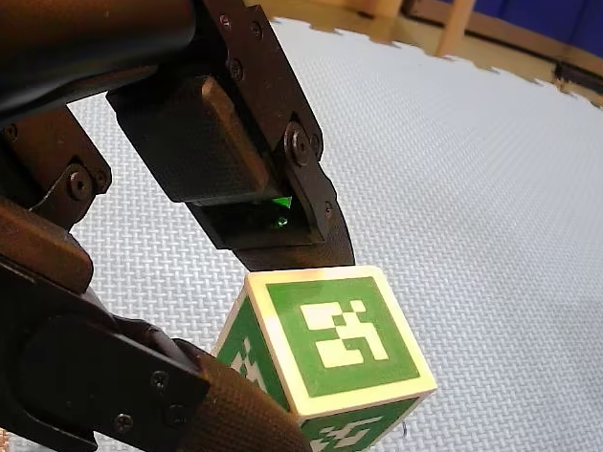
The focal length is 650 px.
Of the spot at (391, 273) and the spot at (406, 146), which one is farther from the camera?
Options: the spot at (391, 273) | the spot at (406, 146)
the spot at (406, 146)
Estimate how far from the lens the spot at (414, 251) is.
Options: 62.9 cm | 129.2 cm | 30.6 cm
30.6 cm
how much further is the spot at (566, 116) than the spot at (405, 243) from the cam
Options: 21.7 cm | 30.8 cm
21.7 cm
